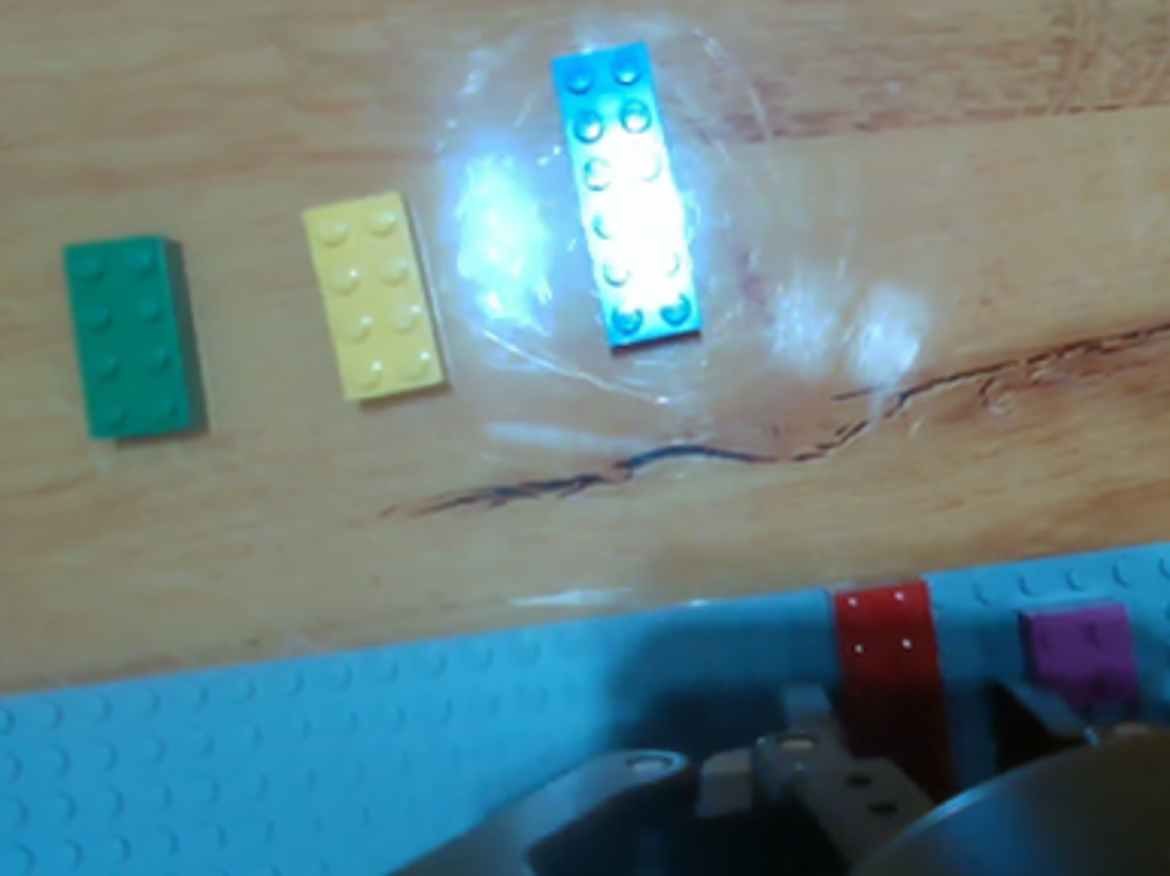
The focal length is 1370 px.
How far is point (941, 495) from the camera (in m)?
0.24
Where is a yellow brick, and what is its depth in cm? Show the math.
Position in the image: (365, 268)
Opposite edges: (352, 202), (396, 391)
Apparent size = √((396 - 352)² + (391 - 202)²) = 194 px
Real size ≈ 3.2 cm
Distance from the camera = focal length · real size / apparent size = 1370 · 3.2 / 194 = 22.6 cm
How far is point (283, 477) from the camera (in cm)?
23.5
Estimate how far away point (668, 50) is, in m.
0.24
